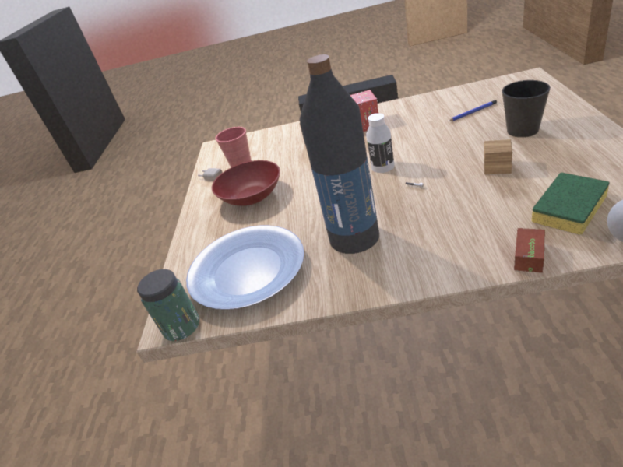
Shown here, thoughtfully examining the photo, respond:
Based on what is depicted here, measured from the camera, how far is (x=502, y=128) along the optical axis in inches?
38.76

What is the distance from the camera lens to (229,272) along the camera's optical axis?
798 millimetres

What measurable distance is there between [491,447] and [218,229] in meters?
0.86

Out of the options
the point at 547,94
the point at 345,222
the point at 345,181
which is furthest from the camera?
the point at 547,94

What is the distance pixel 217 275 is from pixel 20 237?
7.287 feet

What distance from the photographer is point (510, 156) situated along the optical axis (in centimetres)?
82.9

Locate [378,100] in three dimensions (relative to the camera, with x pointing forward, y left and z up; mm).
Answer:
(2596, -374, 749)

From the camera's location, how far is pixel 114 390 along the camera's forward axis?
1.54 metres

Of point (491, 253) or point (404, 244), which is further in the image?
point (404, 244)

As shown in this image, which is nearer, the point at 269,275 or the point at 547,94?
the point at 269,275

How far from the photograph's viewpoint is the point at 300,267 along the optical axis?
0.77m

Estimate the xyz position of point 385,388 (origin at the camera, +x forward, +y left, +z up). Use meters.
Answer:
(1.333, -0.212, -0.448)

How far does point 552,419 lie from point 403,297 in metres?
0.78

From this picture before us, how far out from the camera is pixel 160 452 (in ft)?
4.36

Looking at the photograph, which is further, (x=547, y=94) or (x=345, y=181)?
(x=547, y=94)

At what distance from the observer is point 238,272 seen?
2.594 feet

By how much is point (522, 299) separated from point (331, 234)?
97.6 cm

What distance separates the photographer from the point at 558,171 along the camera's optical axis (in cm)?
82.6

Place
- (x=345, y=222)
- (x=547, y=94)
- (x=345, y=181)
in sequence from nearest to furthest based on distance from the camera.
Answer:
1. (x=345, y=181)
2. (x=345, y=222)
3. (x=547, y=94)

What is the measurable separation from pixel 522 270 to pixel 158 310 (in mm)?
521

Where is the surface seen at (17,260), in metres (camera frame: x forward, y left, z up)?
(2.331, 1.481, -0.135)

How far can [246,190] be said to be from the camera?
3.291ft

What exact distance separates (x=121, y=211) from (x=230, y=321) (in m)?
2.02
